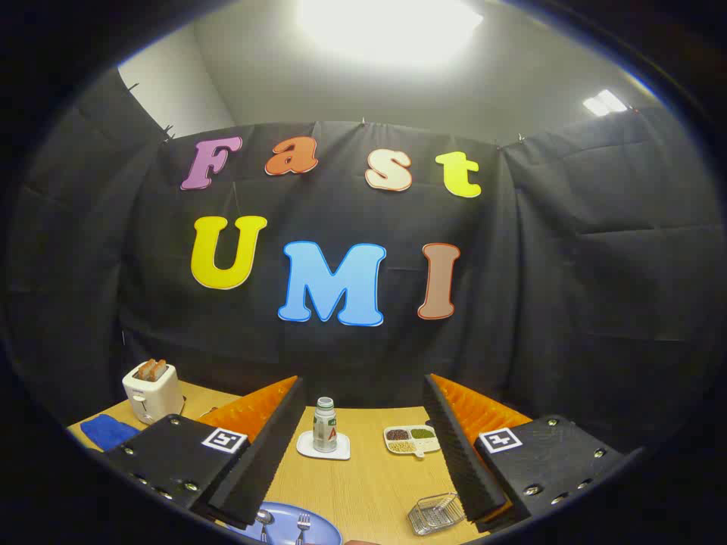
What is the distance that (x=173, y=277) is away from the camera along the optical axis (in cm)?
77.3

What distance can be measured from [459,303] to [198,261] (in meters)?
0.971

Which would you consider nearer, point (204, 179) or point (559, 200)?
point (559, 200)

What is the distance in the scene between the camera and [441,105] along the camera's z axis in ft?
5.040

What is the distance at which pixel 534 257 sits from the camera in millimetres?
762

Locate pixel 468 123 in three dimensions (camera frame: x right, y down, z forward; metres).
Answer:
(0.865, -1.454, 1.580)

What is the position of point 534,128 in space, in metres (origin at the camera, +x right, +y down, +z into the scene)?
(1.363, -1.367, 1.297)

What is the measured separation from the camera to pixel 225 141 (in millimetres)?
836

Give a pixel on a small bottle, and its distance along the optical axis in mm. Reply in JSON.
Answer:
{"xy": [325, 425], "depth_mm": 461}

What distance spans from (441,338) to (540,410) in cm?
52.7

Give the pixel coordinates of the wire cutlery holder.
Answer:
[435, 513]

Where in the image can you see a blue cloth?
[107, 431]

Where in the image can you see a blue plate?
(314,524)

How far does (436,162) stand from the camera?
2.832 feet

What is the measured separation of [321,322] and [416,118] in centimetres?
186.9

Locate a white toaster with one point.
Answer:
(152, 391)

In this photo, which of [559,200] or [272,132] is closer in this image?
[559,200]

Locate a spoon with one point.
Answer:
(264, 519)

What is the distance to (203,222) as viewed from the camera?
2.616ft

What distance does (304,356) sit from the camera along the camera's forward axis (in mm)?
779

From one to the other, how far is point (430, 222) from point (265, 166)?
67.6cm

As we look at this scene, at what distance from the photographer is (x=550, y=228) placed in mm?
696
